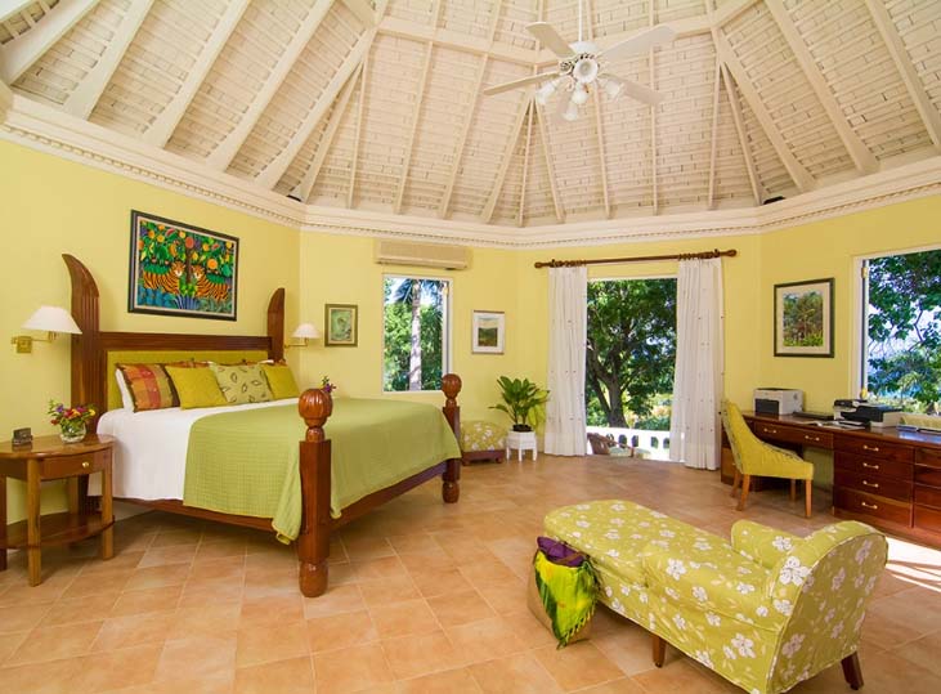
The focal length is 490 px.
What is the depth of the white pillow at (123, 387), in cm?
380.7
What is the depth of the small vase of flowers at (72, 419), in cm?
324.8
